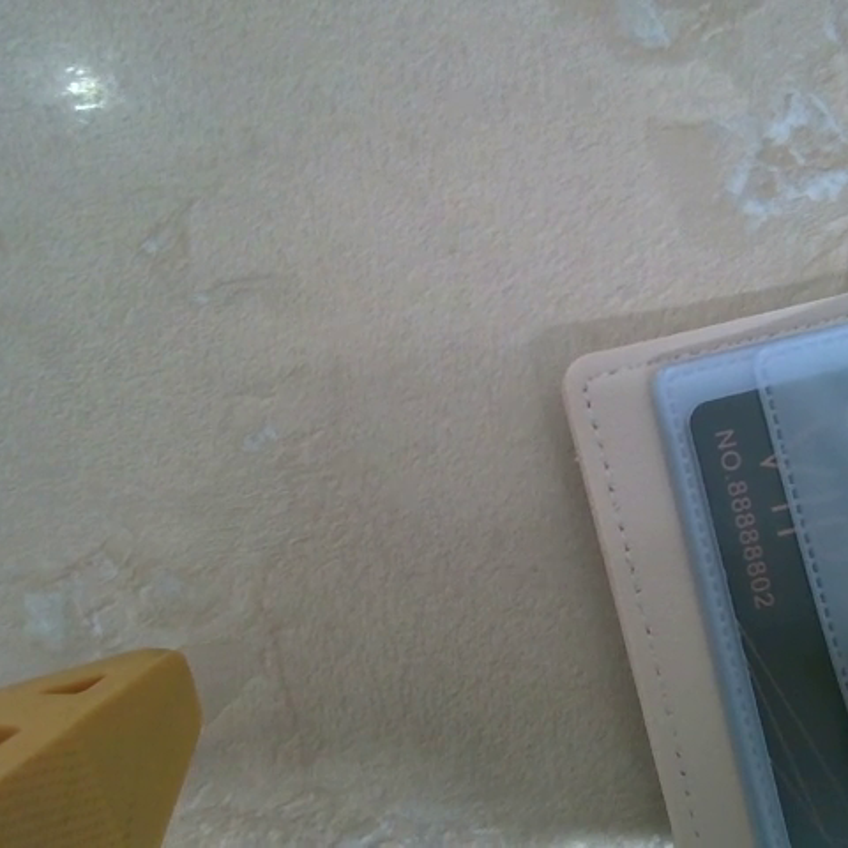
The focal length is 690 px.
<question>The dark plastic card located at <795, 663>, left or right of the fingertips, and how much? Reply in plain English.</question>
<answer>It comes to 4.0 cm to the right.</answer>
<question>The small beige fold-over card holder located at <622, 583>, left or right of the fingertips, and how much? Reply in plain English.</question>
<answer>It comes to 1.4 cm to the right.</answer>
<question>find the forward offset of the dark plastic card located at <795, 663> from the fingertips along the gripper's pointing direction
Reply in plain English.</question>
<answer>I'd say 0.7 cm.</answer>
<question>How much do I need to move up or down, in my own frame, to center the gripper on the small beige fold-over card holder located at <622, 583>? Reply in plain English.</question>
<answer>Estimate: 0.3 cm up.</answer>
